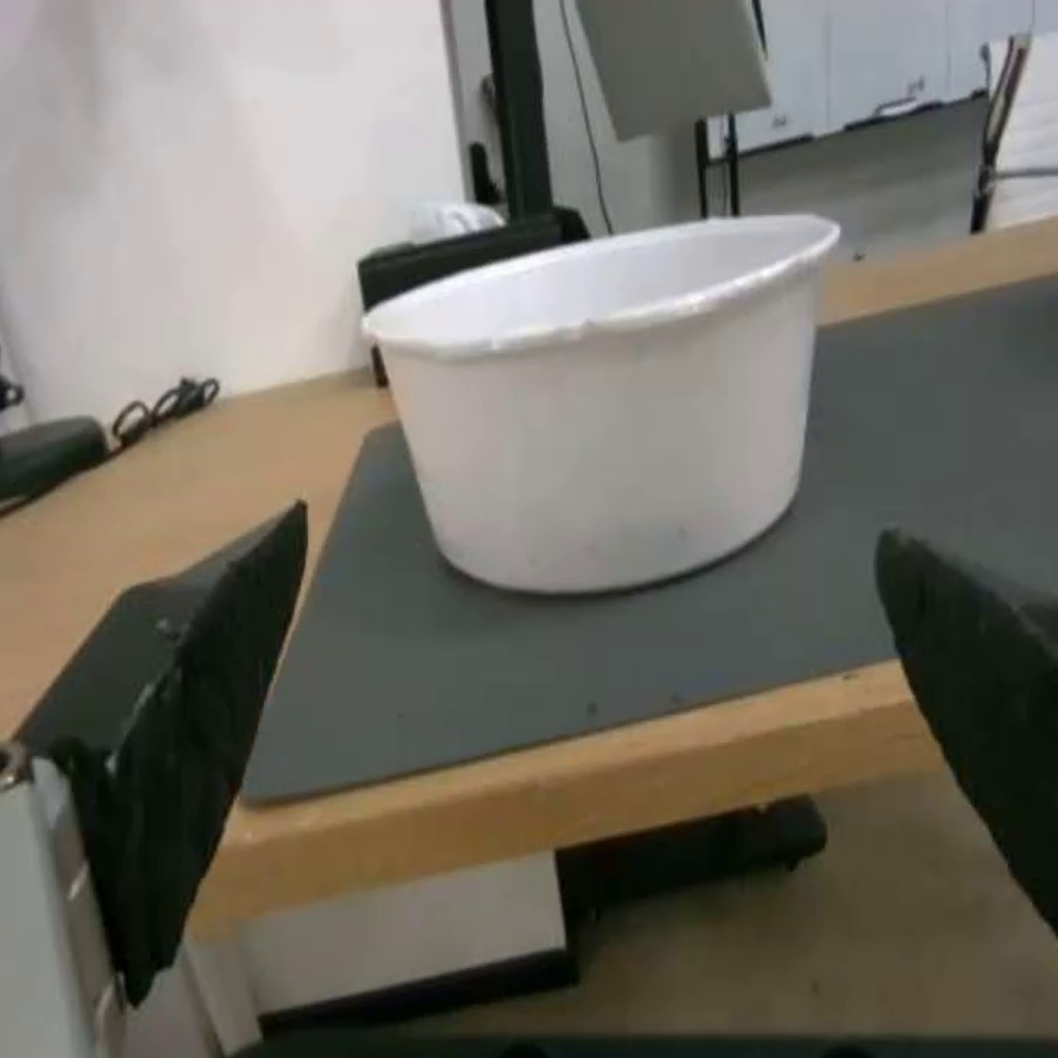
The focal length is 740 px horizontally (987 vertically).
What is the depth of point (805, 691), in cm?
25.1
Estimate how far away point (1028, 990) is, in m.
1.063
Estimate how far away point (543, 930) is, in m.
1.161
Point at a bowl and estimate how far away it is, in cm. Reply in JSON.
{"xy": [607, 418], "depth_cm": 28.3}
